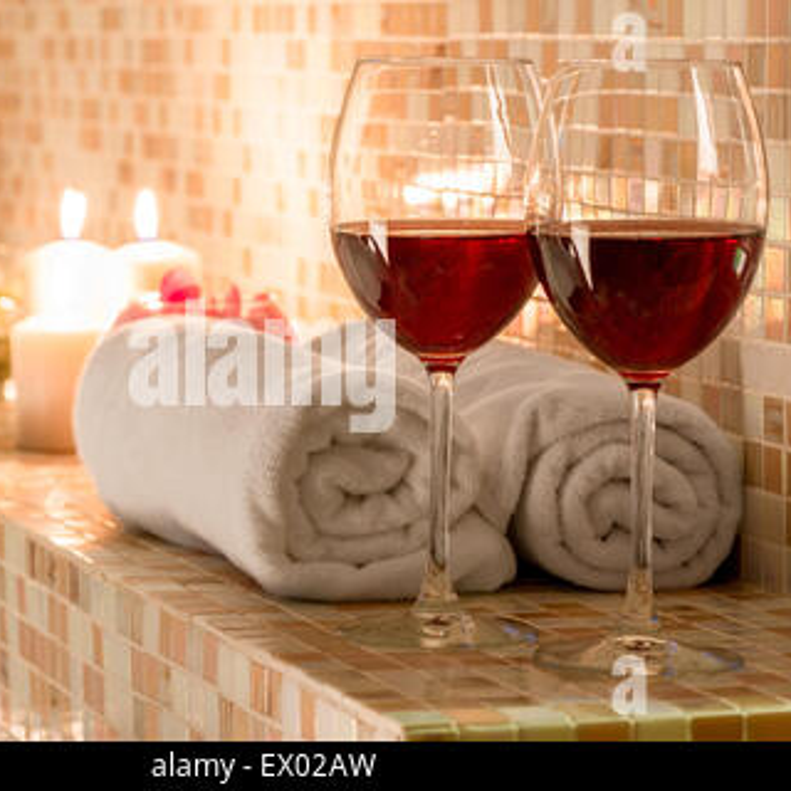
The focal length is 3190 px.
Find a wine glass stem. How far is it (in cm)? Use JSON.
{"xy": [641, 512], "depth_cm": 117.2}
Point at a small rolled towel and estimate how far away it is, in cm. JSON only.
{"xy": [278, 465], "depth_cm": 126.2}
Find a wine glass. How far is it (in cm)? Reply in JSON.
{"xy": [646, 268], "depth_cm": 111.9}
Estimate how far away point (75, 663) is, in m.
1.393
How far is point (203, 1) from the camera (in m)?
1.839
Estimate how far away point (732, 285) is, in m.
1.129
